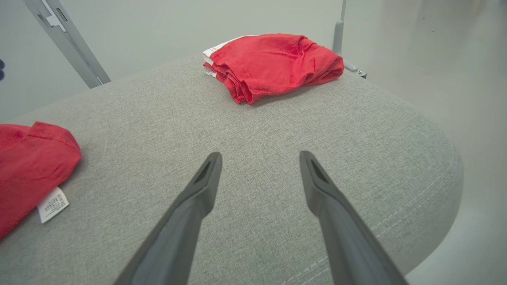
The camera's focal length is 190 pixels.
which way does the white label near (x=52, y=205) move in the image to get to the red fabric near (x=270, y=63), up or down?
A: down
B: up
Answer: B
If the red fabric near (x=270, y=63) were picked up and set down at the white label near (x=52, y=205), which way would it have moved across the image: left or right?
A: left
B: right
Answer: A
